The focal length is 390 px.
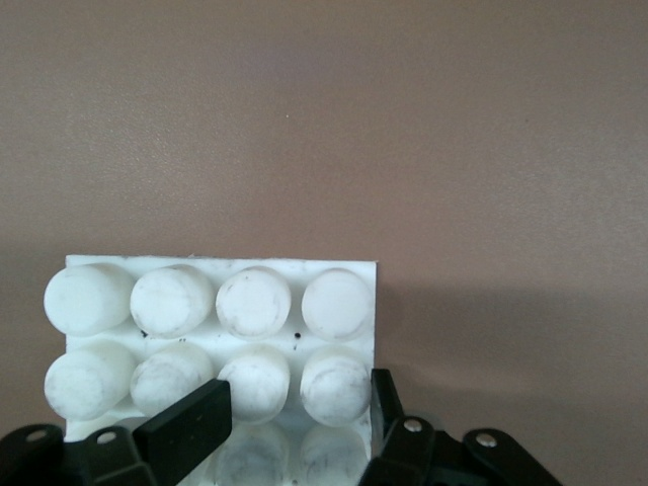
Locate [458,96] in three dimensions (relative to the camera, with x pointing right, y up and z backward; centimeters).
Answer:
(5.6, 6.3, -16.5)

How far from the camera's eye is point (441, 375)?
0.552ft

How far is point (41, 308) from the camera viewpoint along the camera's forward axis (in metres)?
0.168

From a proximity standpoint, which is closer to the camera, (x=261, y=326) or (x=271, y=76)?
(x=261, y=326)

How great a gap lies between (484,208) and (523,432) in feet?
0.326

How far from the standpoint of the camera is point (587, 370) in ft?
0.551

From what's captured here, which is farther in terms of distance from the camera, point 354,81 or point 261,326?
point 354,81

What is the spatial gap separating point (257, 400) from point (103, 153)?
0.121 m

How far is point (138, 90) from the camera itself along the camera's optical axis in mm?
165

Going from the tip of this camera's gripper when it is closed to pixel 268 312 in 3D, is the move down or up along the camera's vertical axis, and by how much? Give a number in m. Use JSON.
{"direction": "up", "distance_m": 0.035}

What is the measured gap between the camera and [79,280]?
0.143 meters

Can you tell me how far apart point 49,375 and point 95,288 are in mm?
37

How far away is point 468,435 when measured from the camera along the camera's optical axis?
0.350 feet

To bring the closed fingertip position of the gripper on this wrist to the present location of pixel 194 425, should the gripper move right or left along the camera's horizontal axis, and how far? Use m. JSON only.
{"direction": "left", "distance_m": 0.030}

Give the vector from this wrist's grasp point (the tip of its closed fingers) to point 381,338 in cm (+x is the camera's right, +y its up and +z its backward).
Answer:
(3.4, 1.9, -0.4)

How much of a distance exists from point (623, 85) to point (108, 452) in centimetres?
23.0

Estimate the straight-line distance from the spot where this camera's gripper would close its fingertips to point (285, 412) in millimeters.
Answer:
12

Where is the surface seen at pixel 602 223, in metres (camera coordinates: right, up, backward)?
(0.118, 0.009, -0.166)

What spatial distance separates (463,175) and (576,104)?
0.057 meters

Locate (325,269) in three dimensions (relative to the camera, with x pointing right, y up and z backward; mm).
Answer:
(0, -10, -158)

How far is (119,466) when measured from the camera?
0.099 metres

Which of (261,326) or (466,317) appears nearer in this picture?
(261,326)

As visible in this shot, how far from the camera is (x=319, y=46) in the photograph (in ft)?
0.539

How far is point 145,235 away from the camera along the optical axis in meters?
0.167
